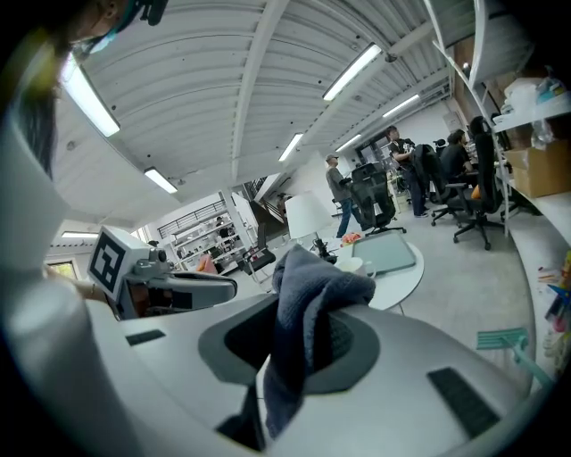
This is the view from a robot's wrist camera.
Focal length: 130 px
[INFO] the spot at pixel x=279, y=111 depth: 85.1 inches.
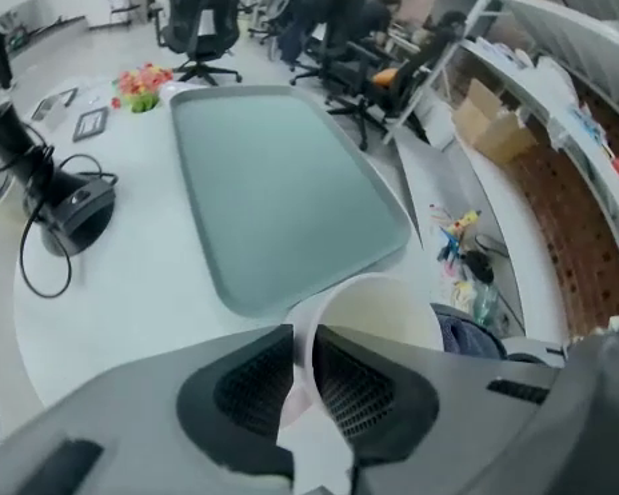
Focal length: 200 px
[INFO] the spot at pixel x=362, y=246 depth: 9.0 inches.
